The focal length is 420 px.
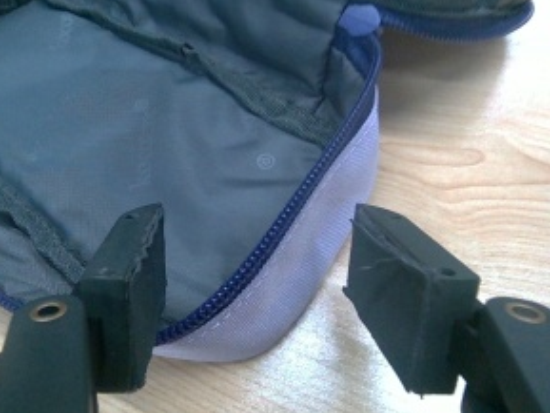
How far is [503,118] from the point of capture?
0.538 ft

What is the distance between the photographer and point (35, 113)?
164 mm

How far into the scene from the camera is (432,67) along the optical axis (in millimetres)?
179

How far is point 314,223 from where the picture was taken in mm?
100

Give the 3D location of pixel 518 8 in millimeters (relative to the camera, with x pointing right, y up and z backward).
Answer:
(82, 67, -152)

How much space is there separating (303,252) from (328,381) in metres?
0.039

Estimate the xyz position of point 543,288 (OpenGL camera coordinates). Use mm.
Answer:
(78, -24, -131)

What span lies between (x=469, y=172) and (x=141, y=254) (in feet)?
0.400

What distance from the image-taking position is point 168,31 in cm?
18.3

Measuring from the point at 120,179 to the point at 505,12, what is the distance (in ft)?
0.468

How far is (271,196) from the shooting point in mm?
140

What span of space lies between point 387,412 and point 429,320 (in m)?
0.054

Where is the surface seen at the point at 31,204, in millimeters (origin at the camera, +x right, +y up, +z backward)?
(-87, 1, -139)

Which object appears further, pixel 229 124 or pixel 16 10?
pixel 16 10

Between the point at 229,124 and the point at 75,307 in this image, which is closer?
the point at 75,307

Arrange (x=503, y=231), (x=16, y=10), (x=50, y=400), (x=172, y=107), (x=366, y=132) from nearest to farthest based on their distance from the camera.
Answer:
(x=50, y=400), (x=366, y=132), (x=503, y=231), (x=172, y=107), (x=16, y=10)

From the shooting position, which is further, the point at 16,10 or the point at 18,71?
the point at 16,10

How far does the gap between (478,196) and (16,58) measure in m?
0.200

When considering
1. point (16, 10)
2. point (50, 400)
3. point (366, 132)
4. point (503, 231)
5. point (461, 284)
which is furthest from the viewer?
point (16, 10)

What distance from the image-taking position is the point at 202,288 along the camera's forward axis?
118 mm

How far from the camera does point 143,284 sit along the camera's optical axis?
0.238 feet

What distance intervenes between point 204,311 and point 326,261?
0.041 meters

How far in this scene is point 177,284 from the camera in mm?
123
